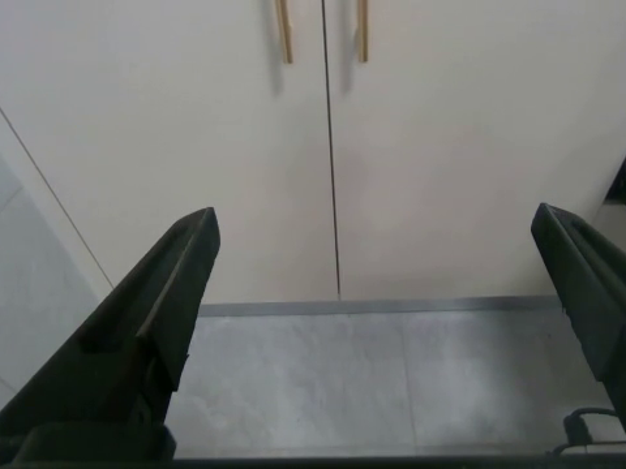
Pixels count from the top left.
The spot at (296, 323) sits 85.5 centimeters from the camera.
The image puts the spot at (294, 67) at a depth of 46.8 centimeters.
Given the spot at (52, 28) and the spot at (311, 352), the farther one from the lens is the spot at (311, 352).
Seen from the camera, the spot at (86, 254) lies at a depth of 67.5 centimeters.
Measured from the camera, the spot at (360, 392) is 74.7 centimeters away.
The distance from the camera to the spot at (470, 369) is 75.7 centimeters.
